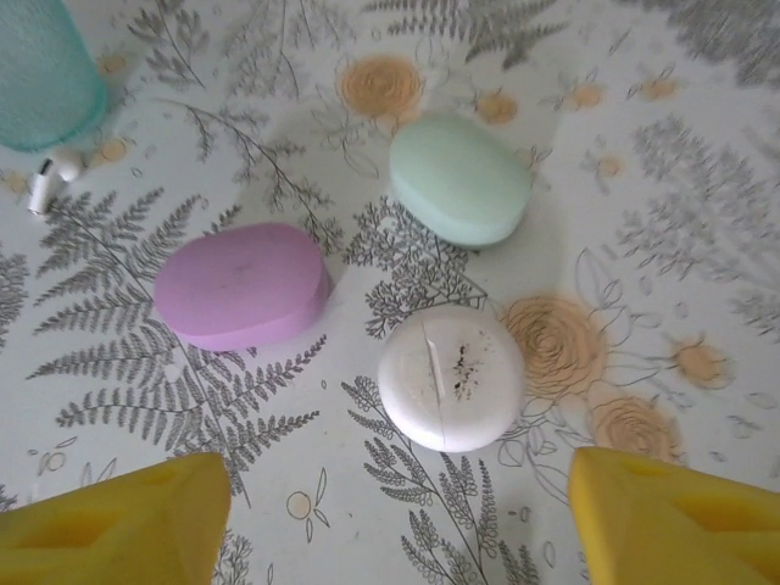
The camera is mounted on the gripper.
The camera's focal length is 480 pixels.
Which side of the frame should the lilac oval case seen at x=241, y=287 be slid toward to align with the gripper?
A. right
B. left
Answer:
A. right
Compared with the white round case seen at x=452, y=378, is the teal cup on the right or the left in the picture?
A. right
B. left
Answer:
B. left
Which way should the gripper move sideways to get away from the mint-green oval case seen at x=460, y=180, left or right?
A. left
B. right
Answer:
A. left
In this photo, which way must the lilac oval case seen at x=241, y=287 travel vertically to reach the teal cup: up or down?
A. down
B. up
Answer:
B. up
